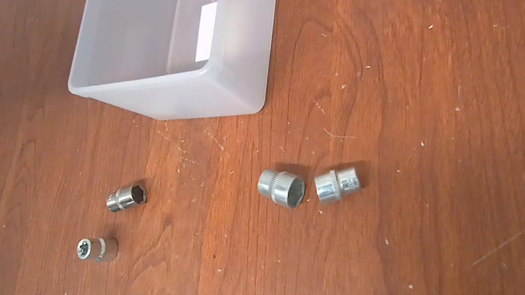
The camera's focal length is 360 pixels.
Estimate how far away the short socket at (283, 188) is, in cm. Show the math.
True span ≈ 2.7 cm
Edge pixels: (258, 180), (303, 195)
Apparent span = sqrt((303 - 258)^2 + (195 - 180)^2) = 47 px
Distance = focal length * true span / apparent span = 360 * 2.7 / 47 = 20.7 cm
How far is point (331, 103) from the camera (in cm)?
22.0
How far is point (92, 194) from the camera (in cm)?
30.3
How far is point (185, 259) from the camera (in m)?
0.242
